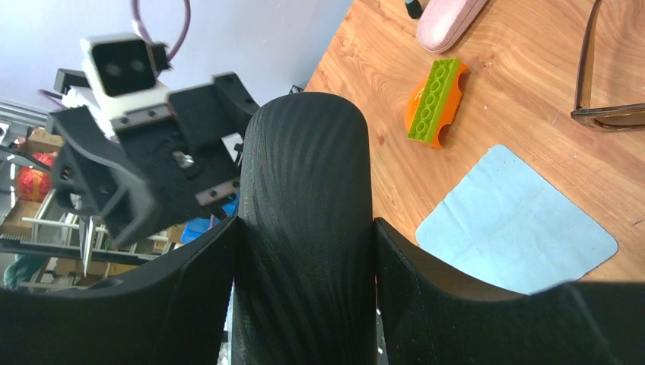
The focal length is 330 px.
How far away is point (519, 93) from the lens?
1.030 feet

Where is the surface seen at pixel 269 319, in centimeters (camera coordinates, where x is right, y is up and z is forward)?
(-1.9, -5.4, 12.6)

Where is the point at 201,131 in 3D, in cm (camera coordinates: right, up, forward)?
(-9.4, 3.9, 25.9)

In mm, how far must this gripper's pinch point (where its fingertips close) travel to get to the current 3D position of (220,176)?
139

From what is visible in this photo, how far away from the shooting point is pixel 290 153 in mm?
142

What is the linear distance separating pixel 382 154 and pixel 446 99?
13.2cm

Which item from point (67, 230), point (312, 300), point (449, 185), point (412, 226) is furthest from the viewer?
point (67, 230)

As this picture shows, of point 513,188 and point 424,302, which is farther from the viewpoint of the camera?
point 513,188

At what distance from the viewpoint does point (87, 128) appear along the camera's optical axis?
8.25 inches

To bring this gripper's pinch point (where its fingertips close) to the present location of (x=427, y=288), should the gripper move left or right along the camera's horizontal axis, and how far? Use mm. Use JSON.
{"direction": "right", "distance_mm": 31}

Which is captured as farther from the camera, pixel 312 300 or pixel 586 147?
pixel 586 147

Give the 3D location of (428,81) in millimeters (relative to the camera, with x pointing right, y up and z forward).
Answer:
(127, 115, 381)

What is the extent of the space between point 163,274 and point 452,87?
35.9 centimetres

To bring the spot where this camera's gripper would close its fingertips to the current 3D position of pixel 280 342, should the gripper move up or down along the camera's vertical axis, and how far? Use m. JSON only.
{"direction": "down", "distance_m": 0.042}

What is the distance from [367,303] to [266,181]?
0.066 metres

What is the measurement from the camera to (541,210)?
272 mm

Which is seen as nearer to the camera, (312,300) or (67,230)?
(312,300)

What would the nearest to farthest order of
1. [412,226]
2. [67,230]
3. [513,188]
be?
[513,188], [412,226], [67,230]

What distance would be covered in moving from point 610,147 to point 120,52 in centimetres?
37.5

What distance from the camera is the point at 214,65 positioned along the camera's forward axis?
0.756m

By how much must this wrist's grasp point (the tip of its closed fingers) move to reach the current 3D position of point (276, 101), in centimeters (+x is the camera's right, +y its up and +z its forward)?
(-1.4, 5.6, 0.3)

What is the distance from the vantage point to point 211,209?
0.254 meters

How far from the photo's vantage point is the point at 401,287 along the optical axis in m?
0.097

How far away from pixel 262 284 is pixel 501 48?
353 millimetres

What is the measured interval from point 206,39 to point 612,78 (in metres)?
0.700

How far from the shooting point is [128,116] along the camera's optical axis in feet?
0.803

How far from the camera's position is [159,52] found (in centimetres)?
26.9
